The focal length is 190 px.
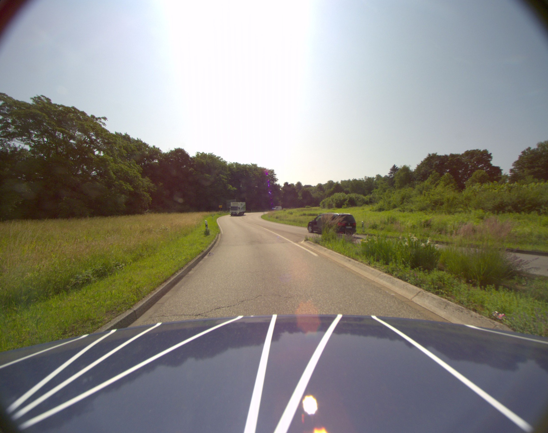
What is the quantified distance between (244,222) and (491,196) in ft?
88.7

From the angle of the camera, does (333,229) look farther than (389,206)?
No

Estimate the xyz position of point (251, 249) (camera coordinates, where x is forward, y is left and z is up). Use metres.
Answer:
(9.25, 1.16, -1.47)

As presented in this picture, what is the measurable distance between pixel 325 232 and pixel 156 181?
6179 centimetres

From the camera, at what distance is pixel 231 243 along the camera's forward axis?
36.5ft

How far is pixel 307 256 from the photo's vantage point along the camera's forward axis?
731 centimetres

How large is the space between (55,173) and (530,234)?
47328 millimetres

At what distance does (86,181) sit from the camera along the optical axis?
3121cm

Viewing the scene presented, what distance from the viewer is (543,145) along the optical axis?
59.8 metres

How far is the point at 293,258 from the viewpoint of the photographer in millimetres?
7101

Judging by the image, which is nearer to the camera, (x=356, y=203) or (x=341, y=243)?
(x=341, y=243)

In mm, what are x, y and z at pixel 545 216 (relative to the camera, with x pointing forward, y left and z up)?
(13933, -19590, 163)

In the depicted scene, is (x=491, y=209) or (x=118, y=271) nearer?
(x=118, y=271)

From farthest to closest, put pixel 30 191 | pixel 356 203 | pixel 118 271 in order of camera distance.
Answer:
1. pixel 356 203
2. pixel 30 191
3. pixel 118 271

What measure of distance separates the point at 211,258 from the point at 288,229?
1268cm

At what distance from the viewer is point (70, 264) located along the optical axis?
450cm

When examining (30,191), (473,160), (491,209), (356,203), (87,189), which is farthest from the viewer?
(473,160)

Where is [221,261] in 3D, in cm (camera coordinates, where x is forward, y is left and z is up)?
(710, 199, -158)

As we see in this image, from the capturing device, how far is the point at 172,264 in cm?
612

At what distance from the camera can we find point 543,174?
57239 mm

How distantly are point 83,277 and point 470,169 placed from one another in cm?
9729

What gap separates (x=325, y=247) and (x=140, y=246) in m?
7.38

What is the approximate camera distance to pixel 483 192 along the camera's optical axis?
21137 mm
